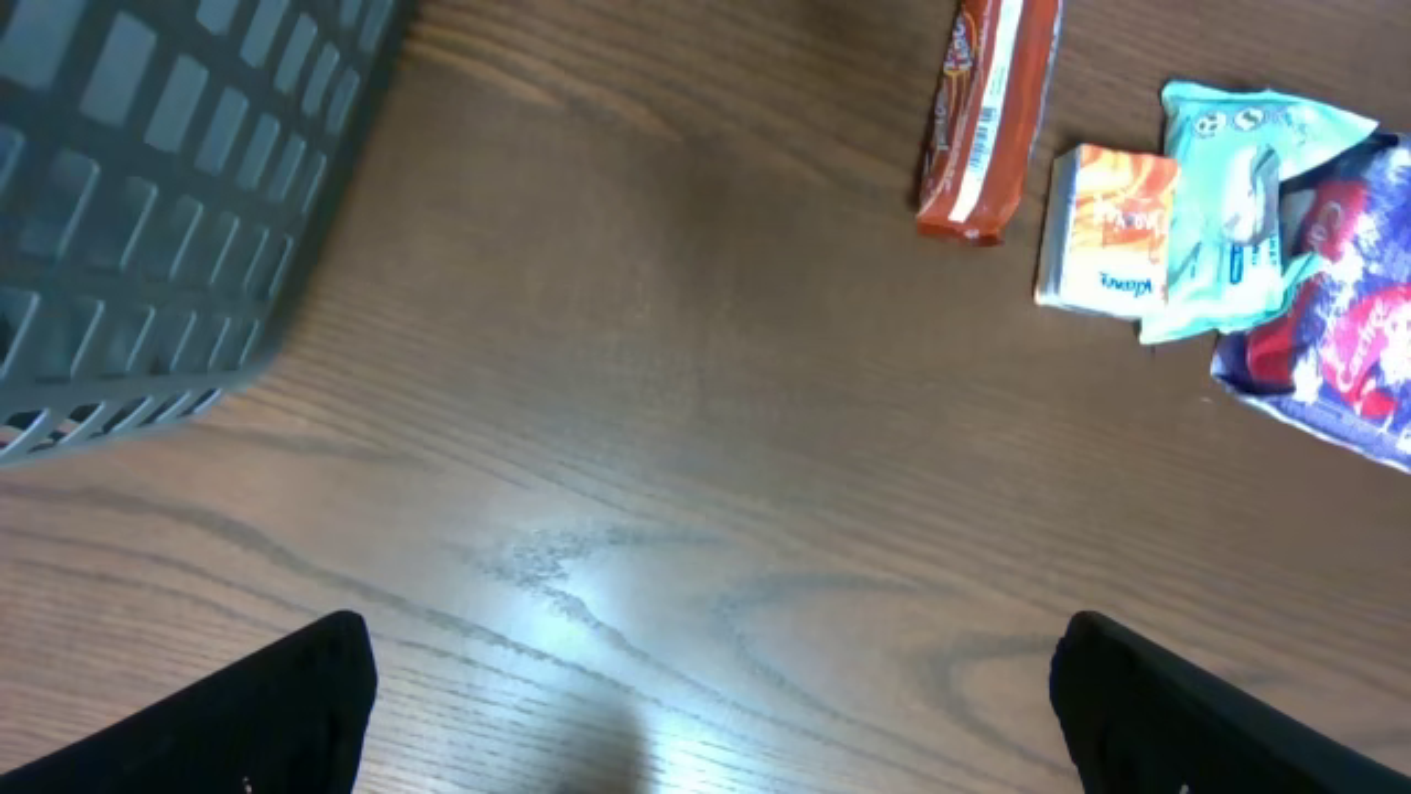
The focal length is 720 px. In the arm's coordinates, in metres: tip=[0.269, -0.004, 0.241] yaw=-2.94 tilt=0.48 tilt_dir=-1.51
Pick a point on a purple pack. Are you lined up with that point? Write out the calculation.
Purple pack: pixel (1315, 367)
Going straight down, the gripper lands at: (670, 476)
Gap right in the picture ≈ 0.283 m
Gap up in the picture ≈ 0.053 m
Picture right, in the arm's axes = (cos(yaw), sin(yaw)) = (cos(-2.94), sin(-2.94)) = (-0.980, -0.200)
Picture up, in the arm's axes = (-sin(yaw), cos(yaw)) = (0.200, -0.980)
Move = gap right × picture right + gap up × picture up = 0.283 × (-0.980, -0.200) + 0.053 × (0.200, -0.980) = (-0.267, -0.109) m
Target = tip + move = (0.269, -0.004) + (-0.267, -0.109) = (0.002, -0.113) m
Distance to move = √((-0.267)² + (-0.109)²) = 0.288 m
Lined up (within 0.02 m)? 0.288 ≥ 0.02, so no
